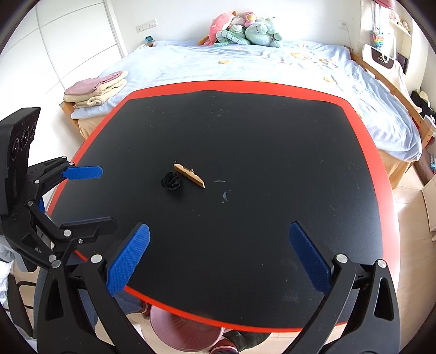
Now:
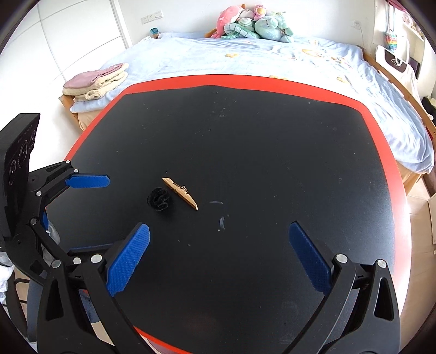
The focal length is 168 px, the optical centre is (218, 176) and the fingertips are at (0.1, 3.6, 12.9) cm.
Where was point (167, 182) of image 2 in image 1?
[177, 167]
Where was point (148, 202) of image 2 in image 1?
[163, 183]
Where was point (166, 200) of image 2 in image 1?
[178, 181]
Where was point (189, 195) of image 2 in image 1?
[197, 176]
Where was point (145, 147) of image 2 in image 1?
[154, 143]
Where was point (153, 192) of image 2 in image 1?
[167, 175]
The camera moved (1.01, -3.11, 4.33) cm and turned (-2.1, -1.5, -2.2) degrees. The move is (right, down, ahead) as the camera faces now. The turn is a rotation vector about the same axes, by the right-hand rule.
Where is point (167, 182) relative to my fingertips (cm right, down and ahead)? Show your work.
In image 1: (177, 167)
Lens distortion: small
Corrected for the turn = (177, 167) rotated by (2.1, 1.5, 2.2) degrees = (182, 159)
Parallax in y = 159 - 182 = -23 px
Pixels from centre = 159 - 176 = -17 px
Depth = (focal length · move down - pixels from centre · move ahead) / parallax = (168 · (-3.11) - (-17) · 4.33) / (-23) = (-522.48 - (-73.61)) / (-23) = -448.87 / (-23) = 19.5 cm
Right of the camera ≈ -6.1 cm
Down from the camera ≈ 0.7 cm
From the fingertips = (right, down, depth) - fingertips = (-6.1, 0.7, 19.5) - (0.1, 3.6, 12.9) = (-6.2, -2.9, 6.6) cm
Between the fingers? no
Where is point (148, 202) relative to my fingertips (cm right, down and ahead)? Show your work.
In image 1: (163, 183)
Lens distortion: too large to triangulate
Depth by eye ≈ 18.1 cm
Right of the camera ≈ -8.0 cm
Down from the camera ≈ 3.0 cm
From the fingertips = (right, down, depth) - fingertips = (-8.0, 3.0, 18.1) - (0.1, 3.6, 12.9) = (-8.1, -0.6, 5.2) cm
Between the fingers? no
